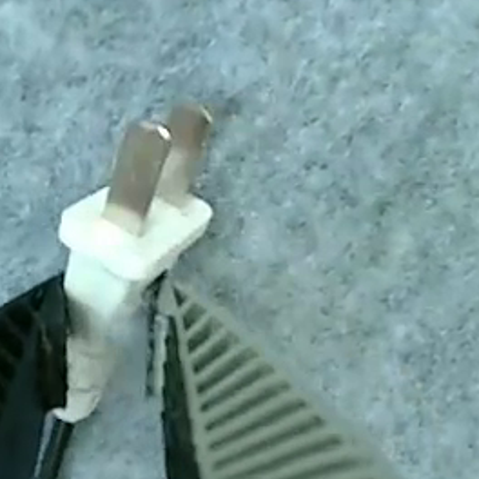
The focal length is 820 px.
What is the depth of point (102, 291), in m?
0.117
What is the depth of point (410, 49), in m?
0.125
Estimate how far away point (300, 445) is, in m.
0.091
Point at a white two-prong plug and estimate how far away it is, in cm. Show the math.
Position in the image: (126, 233)
Edge pixels: (61, 220), (157, 279)
Apparent span = √((157 - 61)² + (279 - 220)²) = 113 px
Physical span ≈ 1.6 cm
Depth = focal length · physical span / apparent span = 820 · 1.6 / 113 = 11.6 cm
